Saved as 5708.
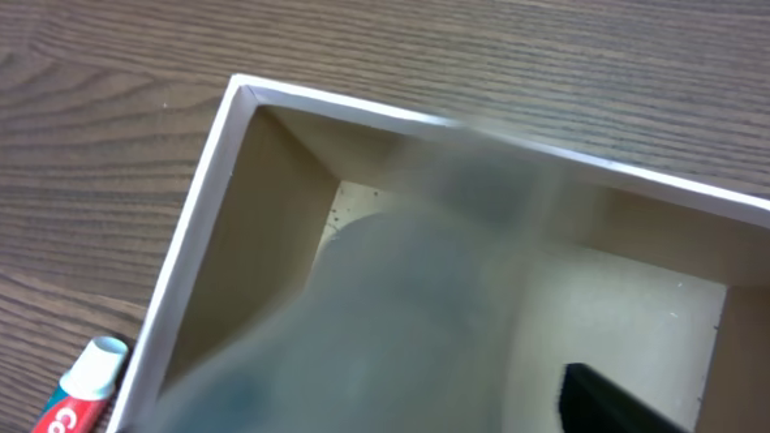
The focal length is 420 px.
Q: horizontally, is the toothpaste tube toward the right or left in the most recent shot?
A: left
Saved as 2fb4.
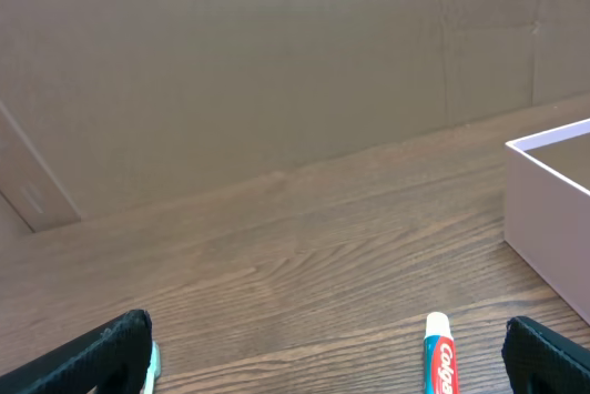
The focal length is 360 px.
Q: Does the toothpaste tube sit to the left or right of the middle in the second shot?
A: right
